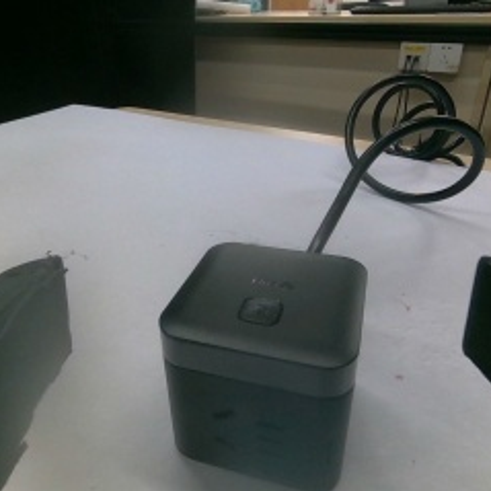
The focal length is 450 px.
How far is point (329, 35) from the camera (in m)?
1.454
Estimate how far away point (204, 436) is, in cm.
14.7
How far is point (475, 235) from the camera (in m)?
0.291
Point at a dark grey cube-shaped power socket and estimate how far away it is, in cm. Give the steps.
Pixel: (263, 348)
Edges: (164, 352), (352, 377)
Size in pixels = √((352 - 164)² + (377 - 352)²) = 190 px
True size ≈ 5.4 cm
Depth = focal length · true size / size in pixels = 450 · 5.4 / 190 = 12.8 cm
